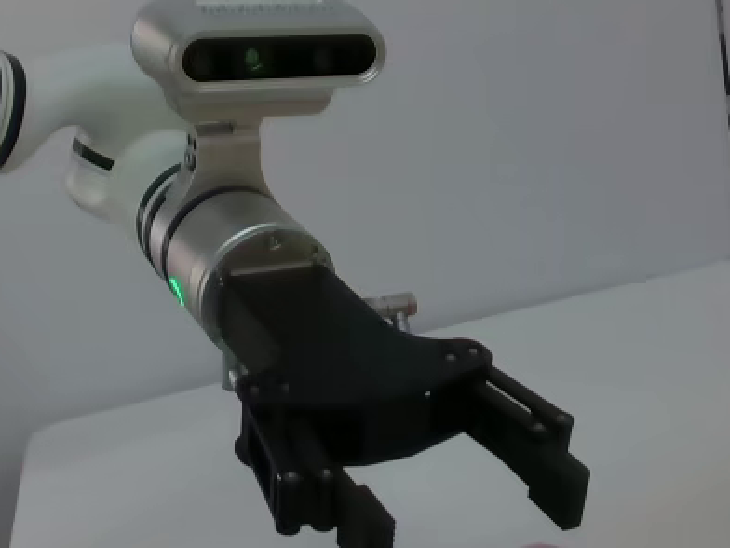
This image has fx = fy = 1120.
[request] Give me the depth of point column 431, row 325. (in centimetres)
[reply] 92.9 cm
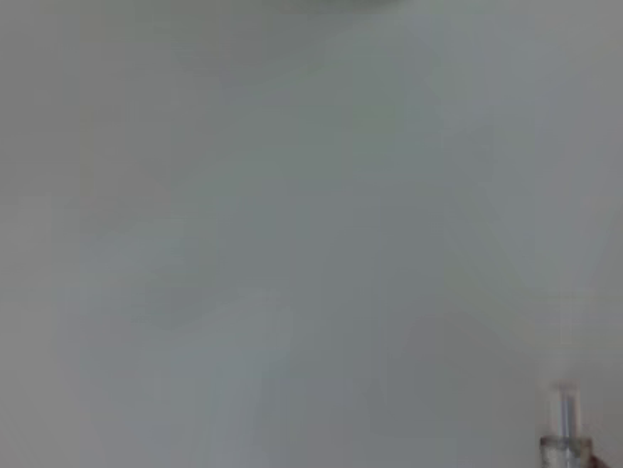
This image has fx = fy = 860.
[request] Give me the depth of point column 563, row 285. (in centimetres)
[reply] 18.7 cm
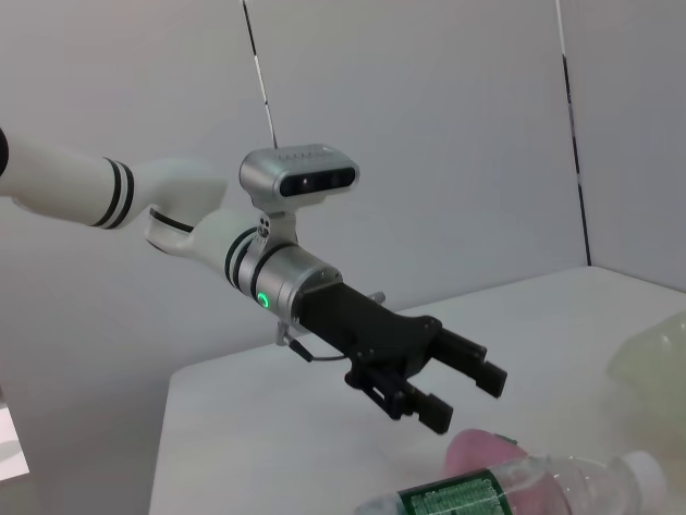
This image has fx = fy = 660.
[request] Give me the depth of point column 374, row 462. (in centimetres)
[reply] 53.3 cm
